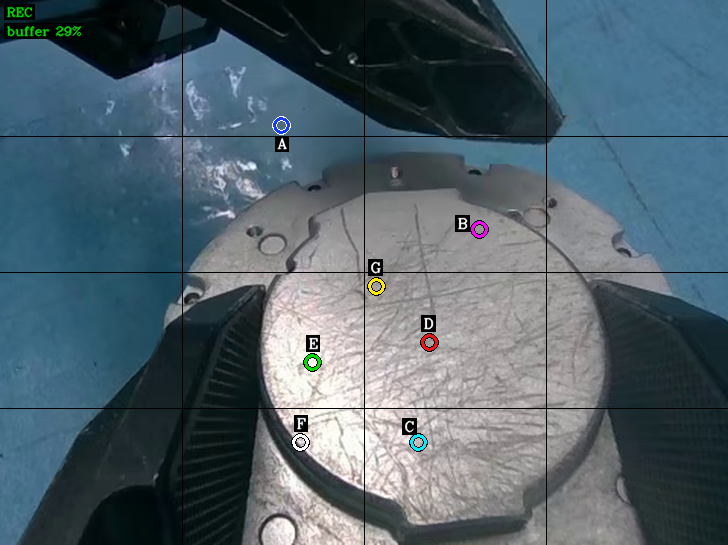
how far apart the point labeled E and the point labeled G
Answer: 1.6 cm
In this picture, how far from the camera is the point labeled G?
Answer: 9.9 cm
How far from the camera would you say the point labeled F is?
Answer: 8.4 cm
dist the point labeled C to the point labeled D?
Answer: 1.6 cm
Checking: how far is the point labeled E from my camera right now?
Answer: 9.2 cm
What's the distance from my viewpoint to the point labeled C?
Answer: 8.4 cm
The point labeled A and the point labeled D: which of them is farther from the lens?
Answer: the point labeled A
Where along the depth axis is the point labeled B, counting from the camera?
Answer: 10.4 cm
